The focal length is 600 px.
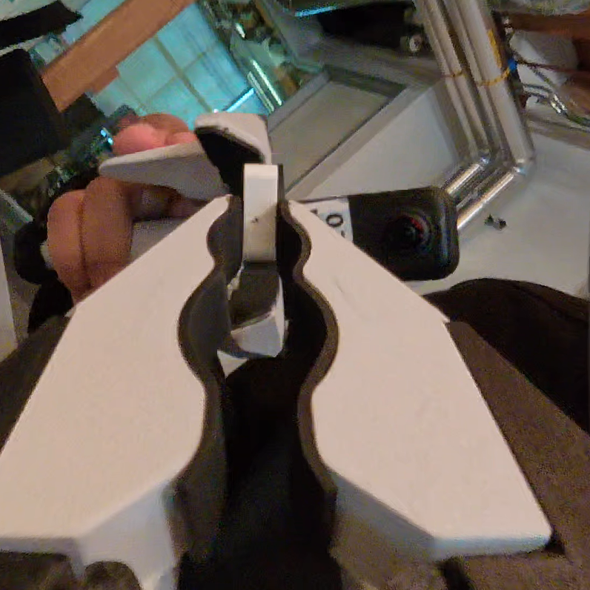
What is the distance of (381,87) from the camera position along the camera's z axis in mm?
3918

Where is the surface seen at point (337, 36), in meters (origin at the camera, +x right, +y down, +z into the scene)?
(0.326, -2.048, 4.590)

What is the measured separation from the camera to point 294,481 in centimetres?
34.0

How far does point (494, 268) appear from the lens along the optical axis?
3.31 m

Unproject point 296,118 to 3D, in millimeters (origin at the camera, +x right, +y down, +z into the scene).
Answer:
(5, -1310, 4310)

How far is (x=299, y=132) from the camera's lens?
4.15 metres

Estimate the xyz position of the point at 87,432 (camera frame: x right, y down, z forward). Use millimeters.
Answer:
(-26, 17, 76)

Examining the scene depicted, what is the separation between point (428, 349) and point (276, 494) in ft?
0.88

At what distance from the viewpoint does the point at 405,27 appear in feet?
12.52

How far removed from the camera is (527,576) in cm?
6.4

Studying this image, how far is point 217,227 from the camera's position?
120 mm

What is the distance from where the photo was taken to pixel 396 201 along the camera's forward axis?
0.29 metres

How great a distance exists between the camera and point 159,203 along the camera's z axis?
0.818ft
